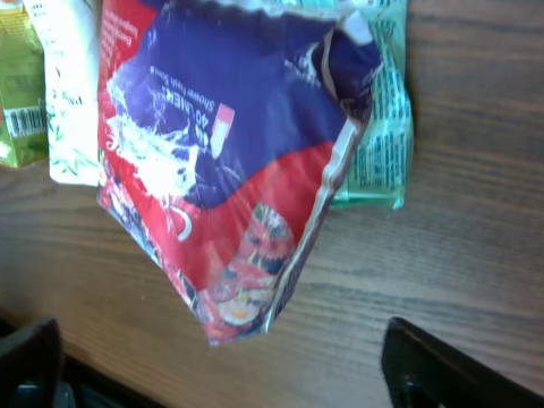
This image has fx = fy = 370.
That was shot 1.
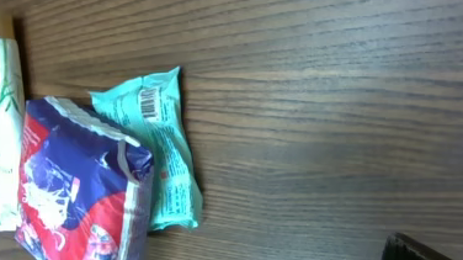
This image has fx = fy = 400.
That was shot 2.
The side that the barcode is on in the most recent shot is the left.
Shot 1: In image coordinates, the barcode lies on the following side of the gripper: left.
